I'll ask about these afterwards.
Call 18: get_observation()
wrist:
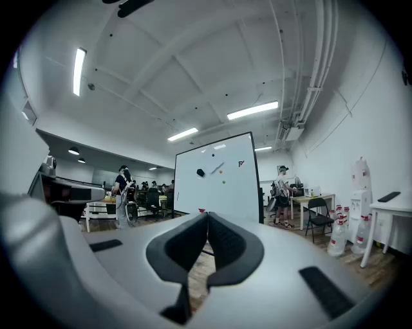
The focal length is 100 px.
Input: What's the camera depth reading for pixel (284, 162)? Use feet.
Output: 14.4
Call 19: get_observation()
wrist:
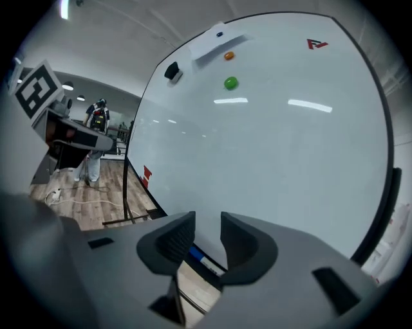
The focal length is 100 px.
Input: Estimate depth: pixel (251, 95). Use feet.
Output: 0.5
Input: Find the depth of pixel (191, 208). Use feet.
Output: 0.7
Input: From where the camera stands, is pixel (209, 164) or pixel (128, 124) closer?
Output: pixel (209, 164)
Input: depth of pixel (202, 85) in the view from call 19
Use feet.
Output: 0.7
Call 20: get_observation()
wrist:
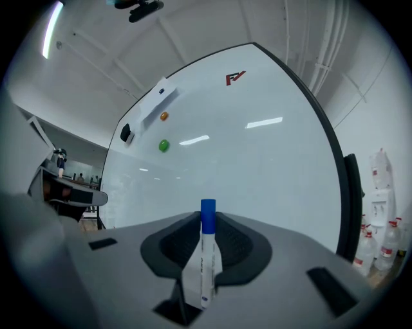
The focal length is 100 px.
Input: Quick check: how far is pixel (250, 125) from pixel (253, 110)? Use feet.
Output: 0.1
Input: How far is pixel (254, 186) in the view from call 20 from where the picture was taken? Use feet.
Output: 0.4
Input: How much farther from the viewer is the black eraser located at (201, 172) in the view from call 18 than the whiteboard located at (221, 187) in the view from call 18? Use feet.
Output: 0.5
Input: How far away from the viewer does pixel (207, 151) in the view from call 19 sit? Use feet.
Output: 0.7
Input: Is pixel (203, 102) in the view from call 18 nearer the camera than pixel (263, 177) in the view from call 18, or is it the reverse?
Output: pixel (203, 102) in the view from call 18
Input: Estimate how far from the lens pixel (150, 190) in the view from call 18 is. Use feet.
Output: 11.7
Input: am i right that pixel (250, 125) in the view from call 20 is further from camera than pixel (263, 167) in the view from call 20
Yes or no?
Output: Yes.
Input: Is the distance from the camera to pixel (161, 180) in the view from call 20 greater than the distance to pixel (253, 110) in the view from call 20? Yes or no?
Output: Yes.
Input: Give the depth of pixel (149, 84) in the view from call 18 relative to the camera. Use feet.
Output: 6.7
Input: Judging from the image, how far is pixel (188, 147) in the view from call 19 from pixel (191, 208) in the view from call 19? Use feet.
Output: 0.5
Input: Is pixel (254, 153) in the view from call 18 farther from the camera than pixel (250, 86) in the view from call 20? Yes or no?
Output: Yes.
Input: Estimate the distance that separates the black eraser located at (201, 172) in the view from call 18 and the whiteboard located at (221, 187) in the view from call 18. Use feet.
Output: 1.0
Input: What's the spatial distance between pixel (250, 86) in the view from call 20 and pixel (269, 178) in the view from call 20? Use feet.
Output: 0.7
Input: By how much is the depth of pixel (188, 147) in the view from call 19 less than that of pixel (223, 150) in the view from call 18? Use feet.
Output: 2.8
